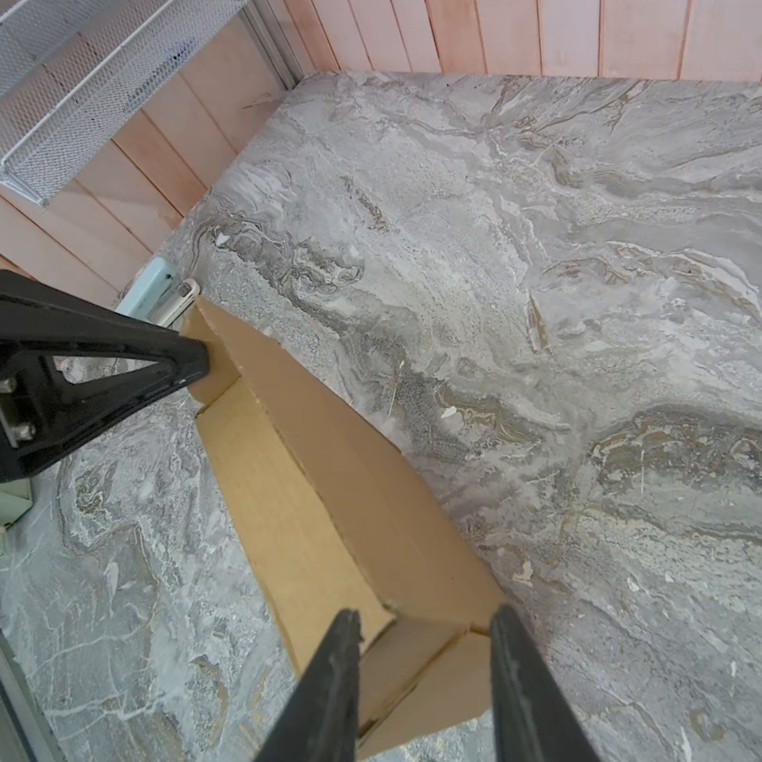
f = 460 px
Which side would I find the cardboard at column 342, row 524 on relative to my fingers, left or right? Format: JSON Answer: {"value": "left"}
